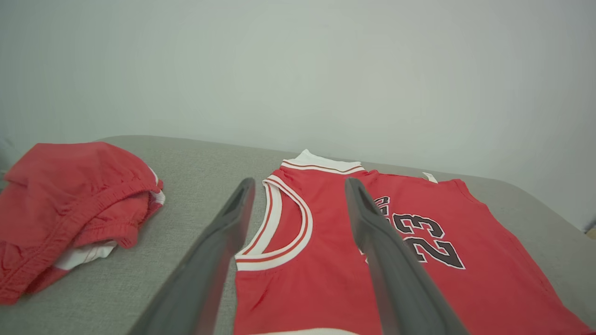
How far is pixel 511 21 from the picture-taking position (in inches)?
21.02

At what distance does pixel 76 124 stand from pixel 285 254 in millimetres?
694

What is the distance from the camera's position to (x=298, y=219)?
0.30m

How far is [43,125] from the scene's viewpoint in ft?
1.89

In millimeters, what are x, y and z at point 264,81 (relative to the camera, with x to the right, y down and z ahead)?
(-82, -195, 566)

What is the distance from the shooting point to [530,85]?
2.032ft

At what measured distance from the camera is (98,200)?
214 mm

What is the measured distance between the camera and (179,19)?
48.8cm

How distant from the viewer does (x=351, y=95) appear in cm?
59.9

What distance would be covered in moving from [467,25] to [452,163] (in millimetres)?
402

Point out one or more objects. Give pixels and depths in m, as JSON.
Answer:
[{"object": "jersey", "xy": [326, 278], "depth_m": 0.237}]

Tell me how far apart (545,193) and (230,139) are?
118.6 centimetres

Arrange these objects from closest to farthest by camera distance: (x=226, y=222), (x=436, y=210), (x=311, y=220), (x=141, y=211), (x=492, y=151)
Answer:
(x=226, y=222) → (x=141, y=211) → (x=311, y=220) → (x=436, y=210) → (x=492, y=151)

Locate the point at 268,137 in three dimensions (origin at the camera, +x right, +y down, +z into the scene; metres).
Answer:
(-0.079, -0.061, 0.641)

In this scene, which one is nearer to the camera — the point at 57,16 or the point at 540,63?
the point at 57,16

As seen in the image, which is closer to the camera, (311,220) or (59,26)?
(311,220)

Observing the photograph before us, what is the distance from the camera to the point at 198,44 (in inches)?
20.30

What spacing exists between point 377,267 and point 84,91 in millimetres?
757
